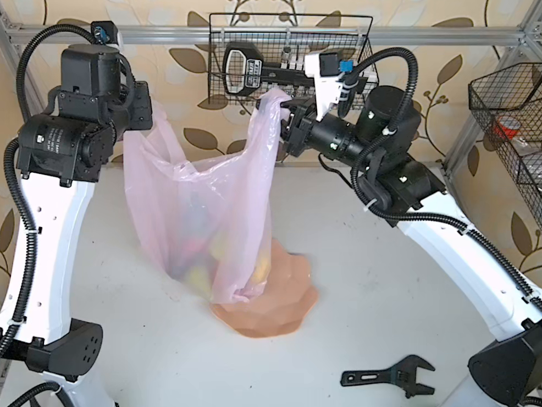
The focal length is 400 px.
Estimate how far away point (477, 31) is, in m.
0.930
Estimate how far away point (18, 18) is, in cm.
92.8
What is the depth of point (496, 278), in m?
0.464
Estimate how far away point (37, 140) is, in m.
0.422
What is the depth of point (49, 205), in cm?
42.2
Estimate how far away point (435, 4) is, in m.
0.889
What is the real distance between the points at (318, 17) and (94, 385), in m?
0.859
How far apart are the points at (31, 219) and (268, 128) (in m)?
0.349
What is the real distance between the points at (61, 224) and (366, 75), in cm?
67.9
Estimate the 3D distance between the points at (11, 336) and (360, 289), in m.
0.766
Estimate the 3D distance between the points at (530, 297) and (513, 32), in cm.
76.7
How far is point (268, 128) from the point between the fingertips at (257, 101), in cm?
5.3
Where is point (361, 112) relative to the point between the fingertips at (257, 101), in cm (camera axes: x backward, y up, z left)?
10.6, -4.2, -12.8
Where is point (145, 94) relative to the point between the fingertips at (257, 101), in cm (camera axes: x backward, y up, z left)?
5.7, -0.5, 16.3
